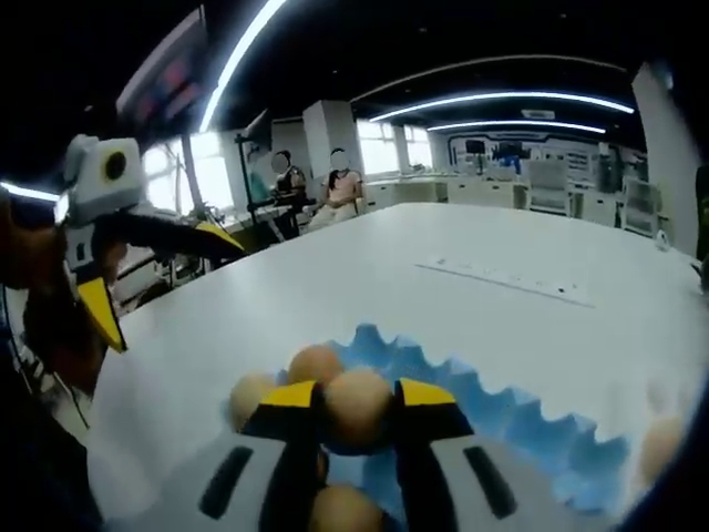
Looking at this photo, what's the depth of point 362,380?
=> Approx. 0.11 m
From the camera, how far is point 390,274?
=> Approx. 0.35 m
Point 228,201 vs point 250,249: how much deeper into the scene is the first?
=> Approx. 1.74 m
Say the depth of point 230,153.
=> Approx. 3.46 m
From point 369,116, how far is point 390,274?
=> Approx. 5.70 m
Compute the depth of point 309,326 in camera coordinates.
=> Approx. 0.26 m
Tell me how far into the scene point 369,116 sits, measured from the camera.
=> Approx. 4.63 m
